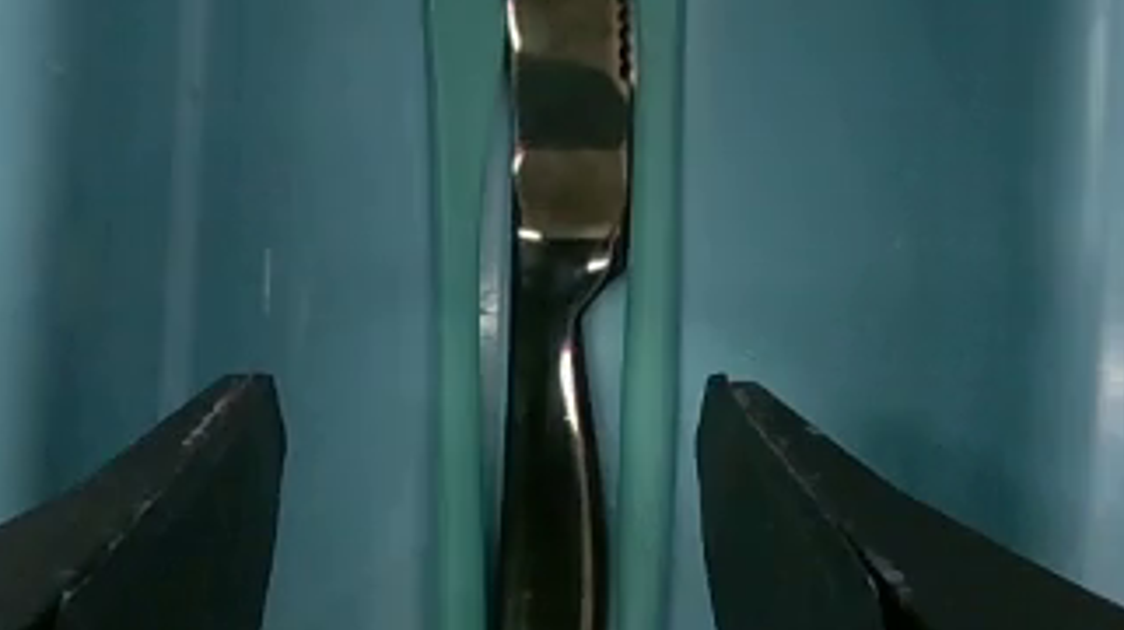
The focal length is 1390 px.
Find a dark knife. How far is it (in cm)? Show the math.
Pixel: (569, 29)
Endpoints: (513, 222), (625, 224)
Size in the image = sqrt((625 - 513)^2 + (224 - 222)^2) = 112 px
Physical size: about 1.8 cm
Depth = focal length * physical size / size in the image = 1390 * 1.8 / 112 = 22.3 cm
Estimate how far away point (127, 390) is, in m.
0.16
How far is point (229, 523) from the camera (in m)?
0.13
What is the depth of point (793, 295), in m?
0.22
